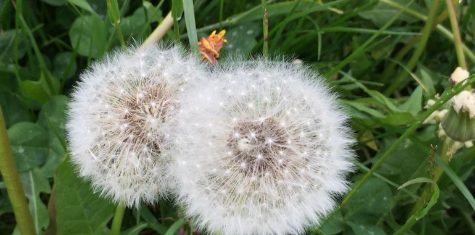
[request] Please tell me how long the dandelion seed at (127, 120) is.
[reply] 1.6 inches.
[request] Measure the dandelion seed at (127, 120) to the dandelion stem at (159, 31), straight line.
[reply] 1.4 inches.
